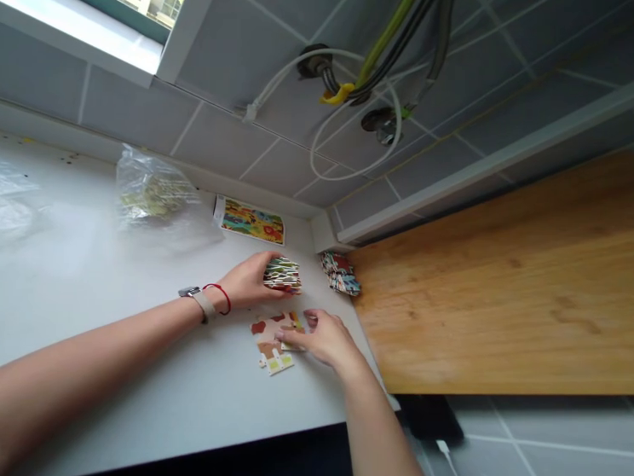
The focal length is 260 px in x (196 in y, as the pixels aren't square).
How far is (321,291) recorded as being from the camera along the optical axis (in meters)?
0.598

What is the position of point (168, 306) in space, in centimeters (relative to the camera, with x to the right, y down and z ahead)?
(-17.9, 11.1, 29.4)

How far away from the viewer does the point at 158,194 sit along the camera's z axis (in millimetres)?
398

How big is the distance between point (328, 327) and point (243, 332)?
0.423 feet

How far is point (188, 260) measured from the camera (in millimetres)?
411

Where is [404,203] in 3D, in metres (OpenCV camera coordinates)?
(0.167, -0.091, 0.576)

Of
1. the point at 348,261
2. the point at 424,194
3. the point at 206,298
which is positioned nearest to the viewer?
the point at 206,298

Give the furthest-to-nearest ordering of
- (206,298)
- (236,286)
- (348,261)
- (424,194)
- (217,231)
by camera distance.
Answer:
(348,261) → (424,194) → (217,231) → (236,286) → (206,298)

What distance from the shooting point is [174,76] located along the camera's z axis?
316 millimetres

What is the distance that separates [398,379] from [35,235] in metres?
0.652

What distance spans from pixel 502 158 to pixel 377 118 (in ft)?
0.680

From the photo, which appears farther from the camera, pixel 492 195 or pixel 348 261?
pixel 348 261

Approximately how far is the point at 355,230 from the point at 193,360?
1.519 feet

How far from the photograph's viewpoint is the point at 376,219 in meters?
0.619

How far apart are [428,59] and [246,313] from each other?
56.1cm

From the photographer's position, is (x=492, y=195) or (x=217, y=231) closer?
(x=217, y=231)

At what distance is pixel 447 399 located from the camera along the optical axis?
52.5cm

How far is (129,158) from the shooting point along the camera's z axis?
1.031 feet

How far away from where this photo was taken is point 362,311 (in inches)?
24.23

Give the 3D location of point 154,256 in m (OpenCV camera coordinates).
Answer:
(-0.251, 0.039, 0.369)

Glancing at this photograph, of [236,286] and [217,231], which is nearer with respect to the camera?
[236,286]

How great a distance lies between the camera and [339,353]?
37.2 centimetres

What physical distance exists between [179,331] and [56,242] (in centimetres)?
22.5
